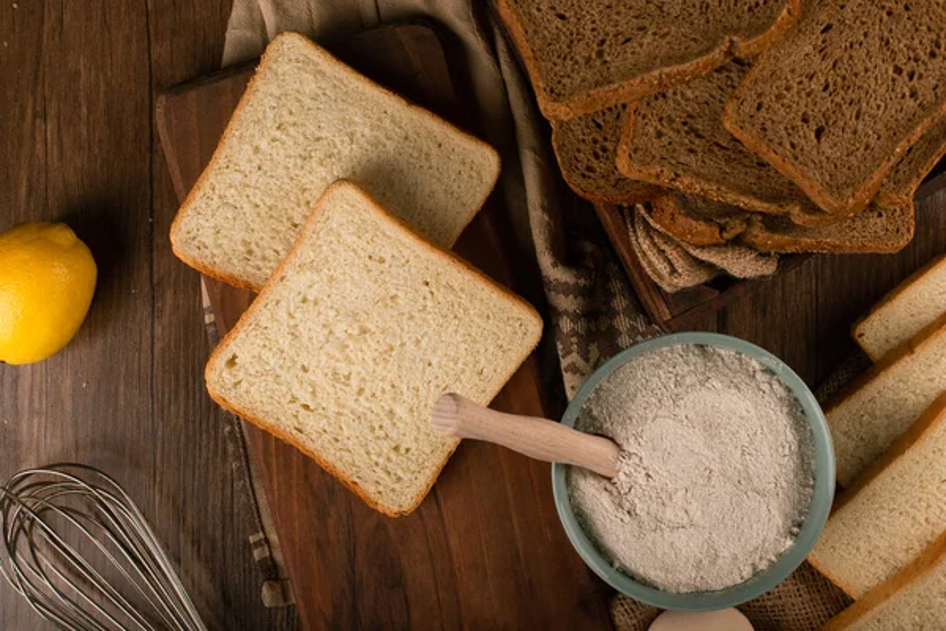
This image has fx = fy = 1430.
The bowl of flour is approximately 0.130 meters in width.
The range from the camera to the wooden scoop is 0.626 meters.
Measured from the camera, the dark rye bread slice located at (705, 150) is 0.654 meters away.
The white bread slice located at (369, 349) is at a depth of 0.710 meters.
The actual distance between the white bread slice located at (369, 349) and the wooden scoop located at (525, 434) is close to 0.117 meters.
